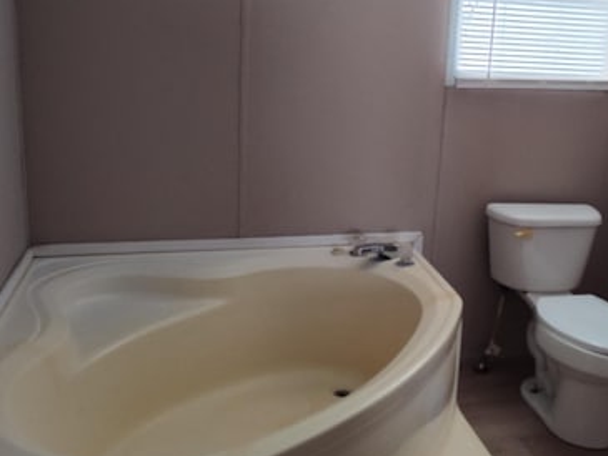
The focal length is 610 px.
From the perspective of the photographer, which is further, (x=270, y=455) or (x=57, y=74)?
(x=57, y=74)

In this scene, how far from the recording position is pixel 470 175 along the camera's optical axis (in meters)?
2.48

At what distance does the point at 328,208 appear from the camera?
2.42 m

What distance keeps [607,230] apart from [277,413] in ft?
5.44

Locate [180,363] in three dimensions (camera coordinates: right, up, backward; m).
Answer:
(-0.39, -0.44, -2.13)

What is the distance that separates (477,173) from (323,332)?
901mm

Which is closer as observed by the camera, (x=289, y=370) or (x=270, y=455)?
(x=270, y=455)

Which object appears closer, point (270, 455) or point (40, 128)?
point (270, 455)

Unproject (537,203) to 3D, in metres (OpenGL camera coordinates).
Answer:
(1.00, 0.10, -2.51)

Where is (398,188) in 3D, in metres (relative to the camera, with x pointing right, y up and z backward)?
(0.39, 0.16, -2.45)

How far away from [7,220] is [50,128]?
363 mm

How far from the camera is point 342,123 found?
7.64 feet

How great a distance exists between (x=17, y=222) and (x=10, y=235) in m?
0.09

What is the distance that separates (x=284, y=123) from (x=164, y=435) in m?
1.11

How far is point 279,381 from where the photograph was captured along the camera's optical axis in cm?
228

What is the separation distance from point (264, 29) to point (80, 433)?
1.40 metres

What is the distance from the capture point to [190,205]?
91.5 inches

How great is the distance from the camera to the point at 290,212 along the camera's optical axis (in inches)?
94.3

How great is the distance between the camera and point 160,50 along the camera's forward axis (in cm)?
215

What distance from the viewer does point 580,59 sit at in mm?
2400

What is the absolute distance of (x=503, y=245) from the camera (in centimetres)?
242
